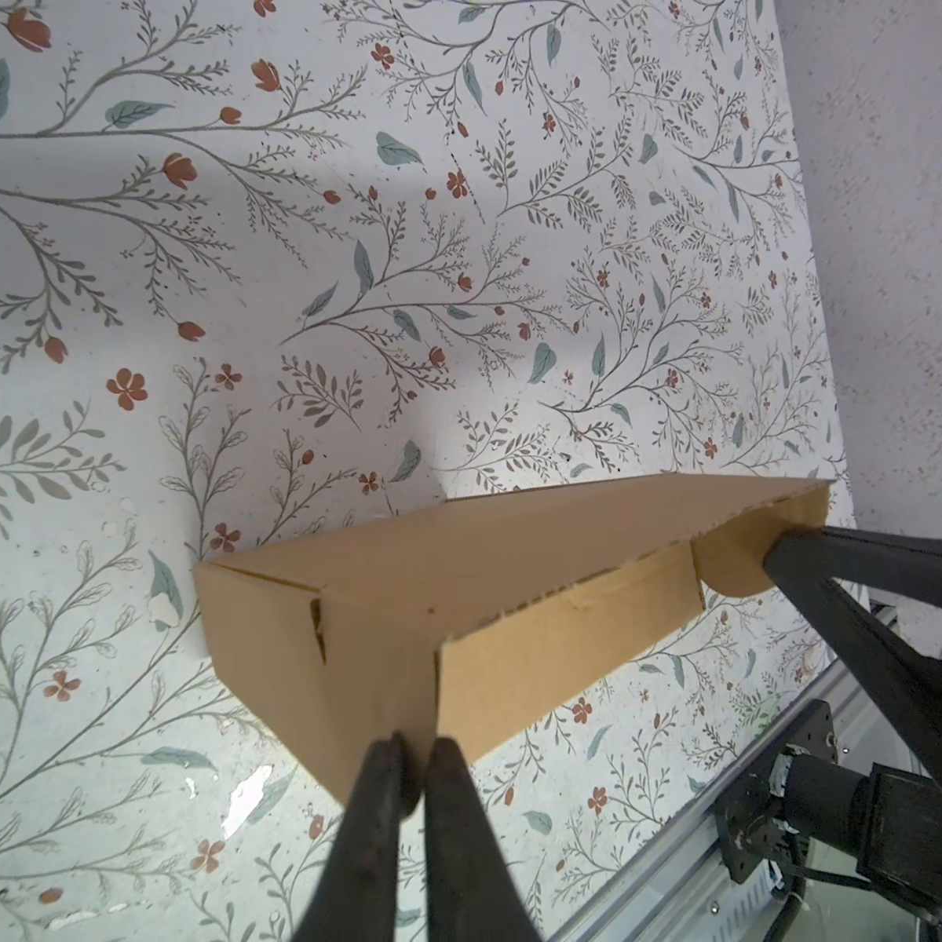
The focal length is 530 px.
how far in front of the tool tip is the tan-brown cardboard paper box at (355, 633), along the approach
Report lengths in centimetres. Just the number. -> 2.1
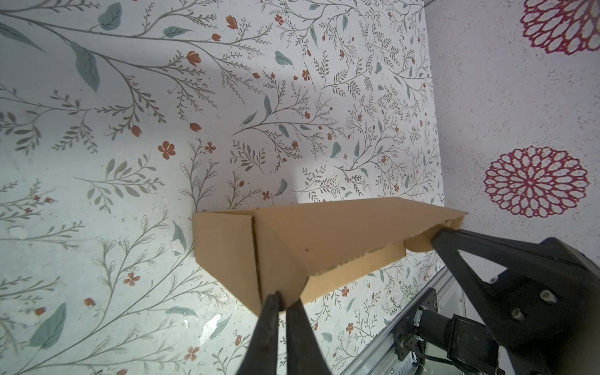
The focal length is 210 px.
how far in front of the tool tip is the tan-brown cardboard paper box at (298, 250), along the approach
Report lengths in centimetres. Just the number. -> 0.8
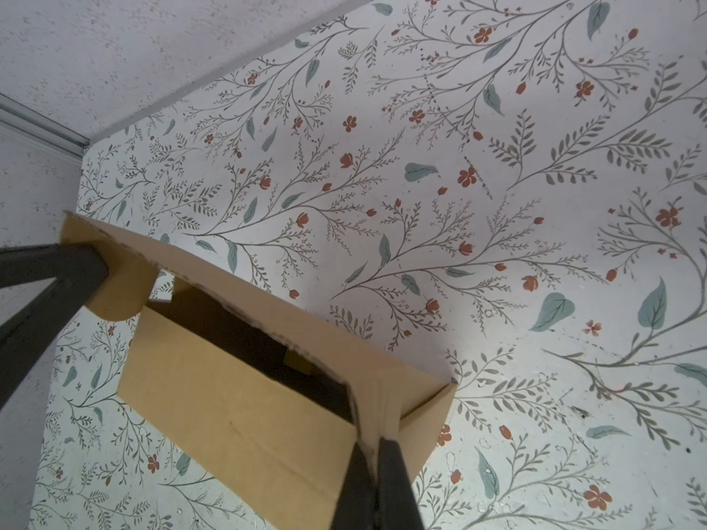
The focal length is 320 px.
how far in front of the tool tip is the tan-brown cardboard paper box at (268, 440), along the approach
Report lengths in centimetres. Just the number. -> 2.8
